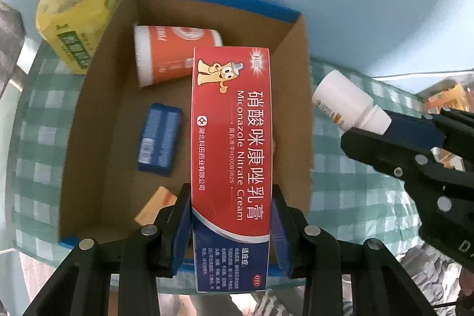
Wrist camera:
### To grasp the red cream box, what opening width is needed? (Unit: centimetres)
4.1 centimetres

